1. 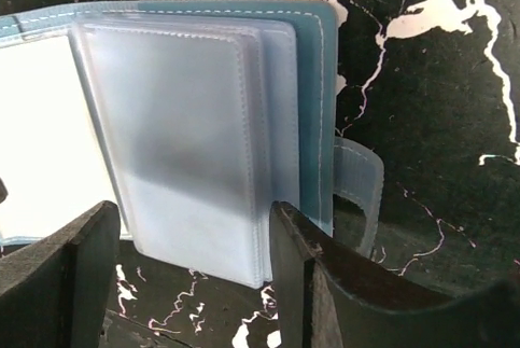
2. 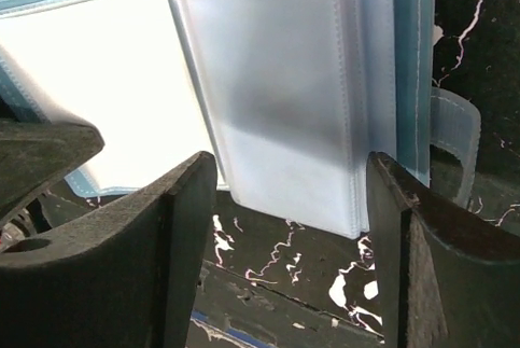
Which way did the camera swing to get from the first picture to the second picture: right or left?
left
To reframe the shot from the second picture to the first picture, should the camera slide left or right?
right
